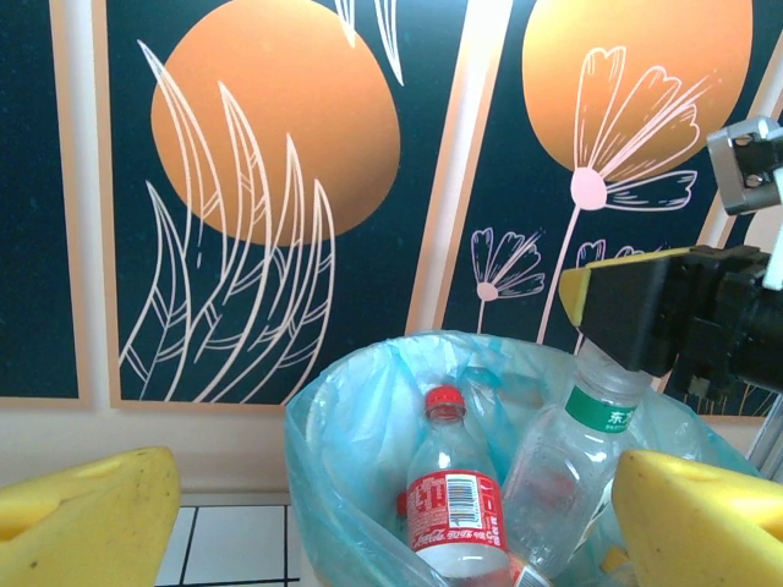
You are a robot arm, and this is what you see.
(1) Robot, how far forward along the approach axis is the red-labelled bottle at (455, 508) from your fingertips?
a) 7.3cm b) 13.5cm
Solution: b
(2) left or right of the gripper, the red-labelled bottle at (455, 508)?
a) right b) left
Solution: a
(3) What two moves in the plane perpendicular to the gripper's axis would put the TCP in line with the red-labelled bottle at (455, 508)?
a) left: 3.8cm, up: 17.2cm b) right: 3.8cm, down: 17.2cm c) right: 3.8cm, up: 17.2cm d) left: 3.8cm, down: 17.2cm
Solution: b
